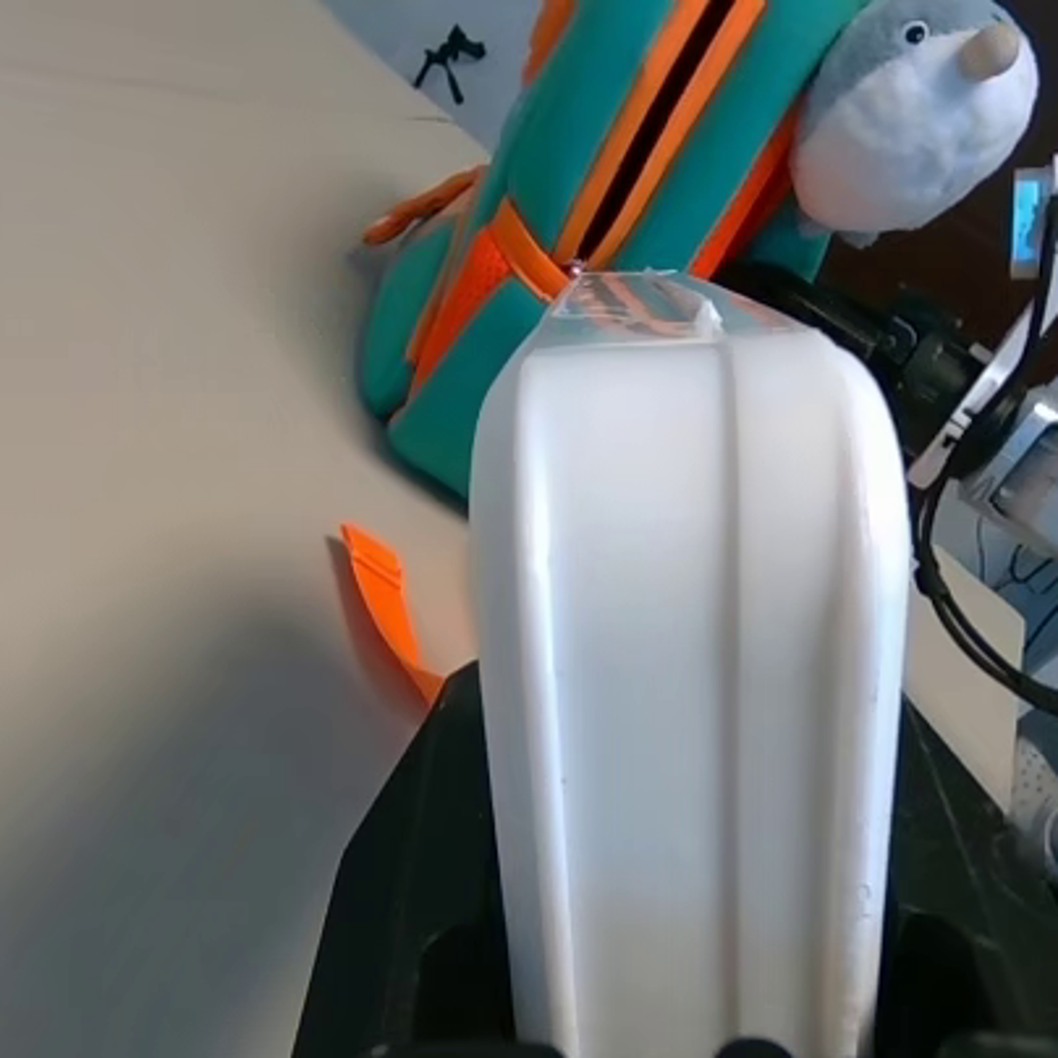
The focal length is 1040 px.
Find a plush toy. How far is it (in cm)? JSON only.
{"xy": [925, 92], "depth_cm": 32.0}
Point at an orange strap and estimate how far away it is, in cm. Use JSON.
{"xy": [378, 569], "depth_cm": 34.8}
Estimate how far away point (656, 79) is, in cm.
33.5
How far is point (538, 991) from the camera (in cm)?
7.5
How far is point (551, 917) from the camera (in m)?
0.073
